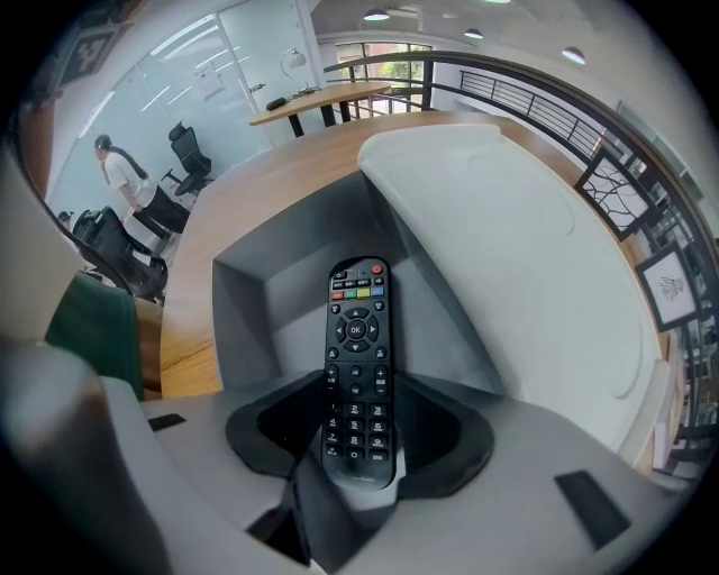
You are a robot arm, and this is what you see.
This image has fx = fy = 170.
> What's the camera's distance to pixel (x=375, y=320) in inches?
4.0 inches
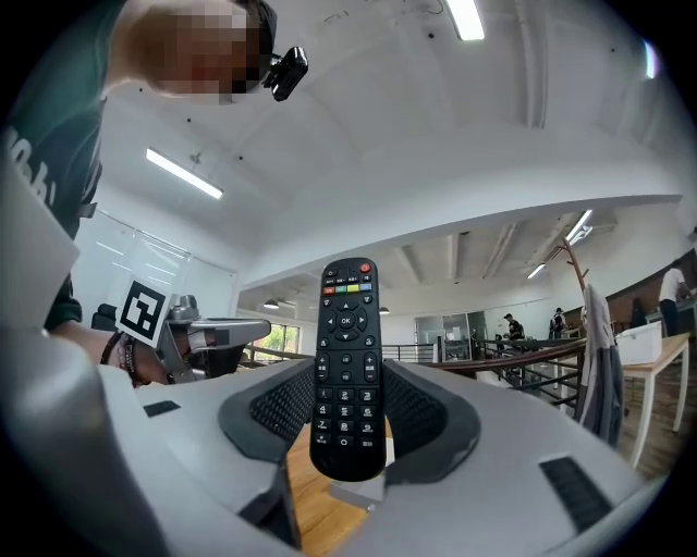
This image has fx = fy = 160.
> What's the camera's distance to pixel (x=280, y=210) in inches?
122.0 inches
